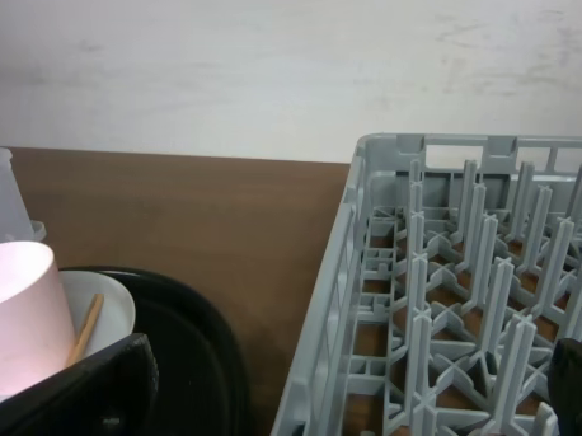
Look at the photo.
Input: How far forward of the tool tip is the plate at [83, 284], along the tool axis?
Output: Roughly 228mm.
Input: Align with the plate at [83, 284]: left or right?
Output: Left.
Input: The pink cup on the left side of the tool?
Output: Yes.
